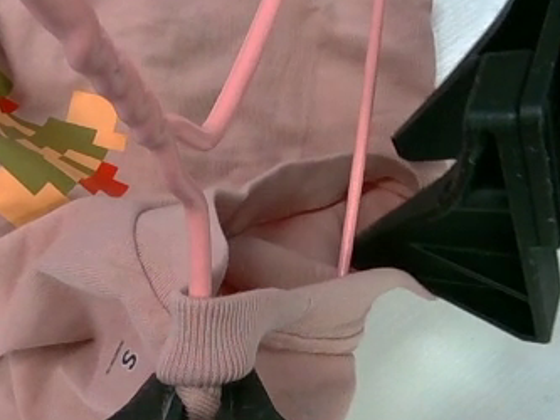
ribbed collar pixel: (207, 338)
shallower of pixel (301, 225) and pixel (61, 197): Pixel (61, 197).
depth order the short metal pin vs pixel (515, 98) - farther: Not in this picture.
